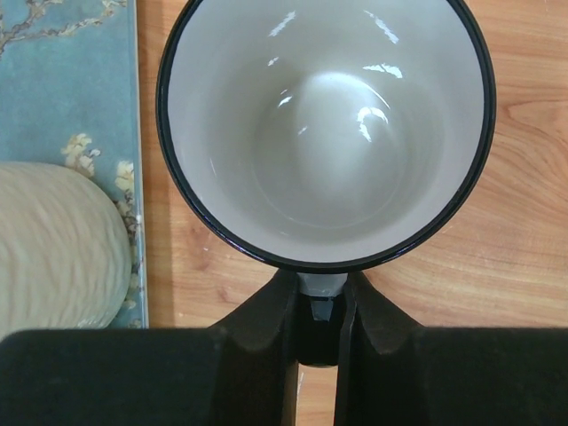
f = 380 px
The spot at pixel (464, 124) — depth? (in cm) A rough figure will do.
It's roughly 10 cm from the lens.
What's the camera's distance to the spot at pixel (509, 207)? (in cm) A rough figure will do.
18 cm.
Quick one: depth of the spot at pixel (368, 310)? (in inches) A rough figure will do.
4 in or so.
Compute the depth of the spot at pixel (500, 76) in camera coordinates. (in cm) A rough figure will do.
It's roughly 18 cm from the lens.
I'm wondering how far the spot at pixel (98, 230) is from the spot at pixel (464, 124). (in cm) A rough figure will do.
Straight line: 17 cm.
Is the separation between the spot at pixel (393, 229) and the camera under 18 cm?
yes
